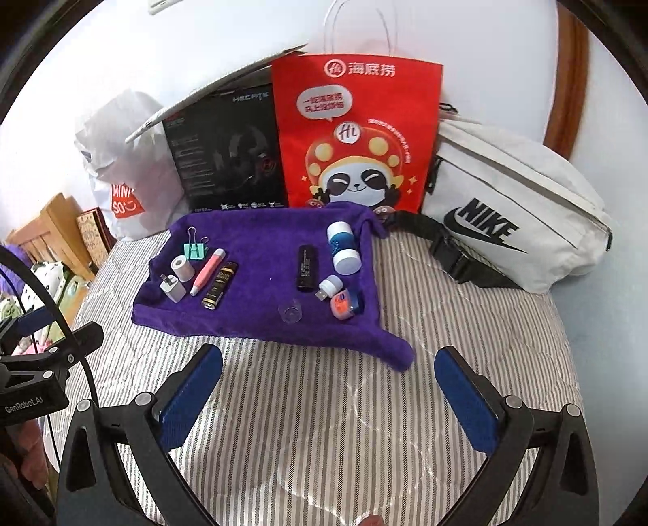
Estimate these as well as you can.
The surface at 212,225 has a depth from the camera of 400mm.
The z-distance from the camera to the surface at 308,341 is 274mm.
Judging by eye, the surface at 473,313 is 297mm from the camera.
The camera is separated from the surface at 183,355 by 271mm.
The distance from the camera to the surface at 140,344 comes out to 277mm.
Comparing how far the surface at 357,80 and the surface at 145,148 are from the camera, the farther is the surface at 145,148.
In the real scene, the surface at 357,80 and the surface at 473,313 are separated by 350mm, point to point.
